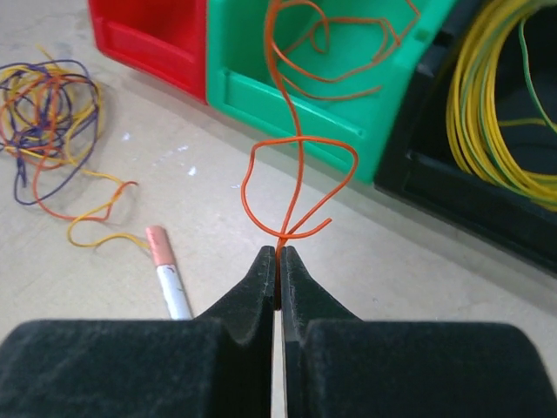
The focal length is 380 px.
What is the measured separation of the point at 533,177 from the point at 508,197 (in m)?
0.031

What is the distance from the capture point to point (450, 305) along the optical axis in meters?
0.202

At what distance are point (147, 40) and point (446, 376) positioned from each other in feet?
0.938

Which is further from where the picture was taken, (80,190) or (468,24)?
(80,190)

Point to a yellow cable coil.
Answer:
(550, 113)

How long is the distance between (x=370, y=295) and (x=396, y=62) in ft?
0.407

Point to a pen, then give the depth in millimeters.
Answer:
(170, 287), 241 millimeters

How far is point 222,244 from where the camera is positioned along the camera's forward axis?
25.0cm

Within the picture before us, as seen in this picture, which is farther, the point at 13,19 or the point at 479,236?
the point at 13,19

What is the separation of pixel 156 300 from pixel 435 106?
20.4 cm

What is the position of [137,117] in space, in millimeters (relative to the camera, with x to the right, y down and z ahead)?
(-113, -73, 304)

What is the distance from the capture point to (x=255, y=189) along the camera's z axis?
0.839 feet

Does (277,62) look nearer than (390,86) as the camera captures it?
No

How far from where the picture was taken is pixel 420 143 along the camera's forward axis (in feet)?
0.614

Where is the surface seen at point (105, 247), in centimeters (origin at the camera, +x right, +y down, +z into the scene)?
(-12.6, 2.8, 27.5)

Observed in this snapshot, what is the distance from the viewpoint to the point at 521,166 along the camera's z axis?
0.209 metres

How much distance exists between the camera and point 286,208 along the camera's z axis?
0.245 metres

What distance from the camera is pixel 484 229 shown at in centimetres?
18.1

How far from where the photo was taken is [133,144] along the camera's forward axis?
0.297 meters
